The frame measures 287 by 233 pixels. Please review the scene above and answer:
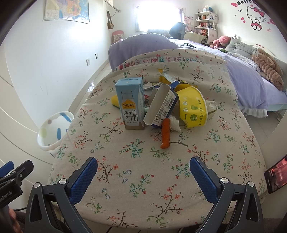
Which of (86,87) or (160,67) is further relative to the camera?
(86,87)

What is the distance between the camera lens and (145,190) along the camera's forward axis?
0.565 ft

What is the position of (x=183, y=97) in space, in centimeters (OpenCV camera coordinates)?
(9.3, -7.0, 24.6)

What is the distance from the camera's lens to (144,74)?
338 millimetres

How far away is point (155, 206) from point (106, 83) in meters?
0.433

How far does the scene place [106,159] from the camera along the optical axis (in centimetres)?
21.8

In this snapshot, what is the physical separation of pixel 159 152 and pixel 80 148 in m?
0.188

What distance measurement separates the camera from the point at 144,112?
248mm

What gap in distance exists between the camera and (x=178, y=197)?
0.160 meters

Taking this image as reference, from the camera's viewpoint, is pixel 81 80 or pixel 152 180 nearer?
pixel 152 180

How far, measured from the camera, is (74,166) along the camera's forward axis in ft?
0.666

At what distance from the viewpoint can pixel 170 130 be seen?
0.262 m

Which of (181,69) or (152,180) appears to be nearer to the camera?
(152,180)

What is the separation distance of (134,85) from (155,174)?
0.552 feet

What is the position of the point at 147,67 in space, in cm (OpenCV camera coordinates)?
(1.1, -19.4, 33.0)

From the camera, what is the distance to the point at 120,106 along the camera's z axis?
0.725ft

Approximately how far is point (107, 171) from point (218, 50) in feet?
3.279
